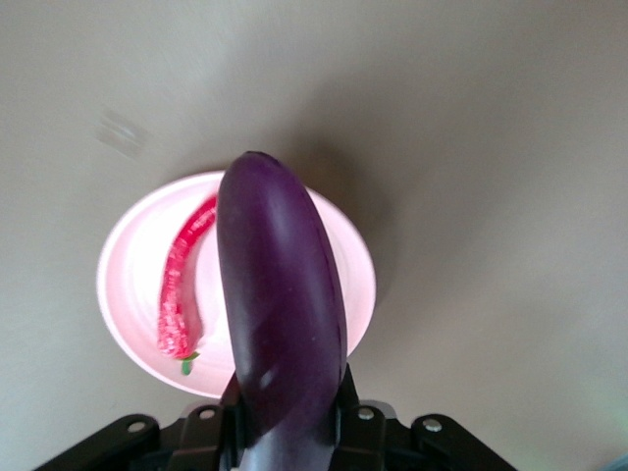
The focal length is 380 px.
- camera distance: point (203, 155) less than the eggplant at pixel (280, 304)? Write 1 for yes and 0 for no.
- 0
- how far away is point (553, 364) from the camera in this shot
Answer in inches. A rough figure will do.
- 15 in
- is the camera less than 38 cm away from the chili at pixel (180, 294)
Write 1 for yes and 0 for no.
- 1
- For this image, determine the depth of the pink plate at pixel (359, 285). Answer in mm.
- 288 mm
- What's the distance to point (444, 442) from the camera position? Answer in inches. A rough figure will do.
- 4 in
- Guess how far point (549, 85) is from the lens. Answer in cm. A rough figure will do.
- 25 cm
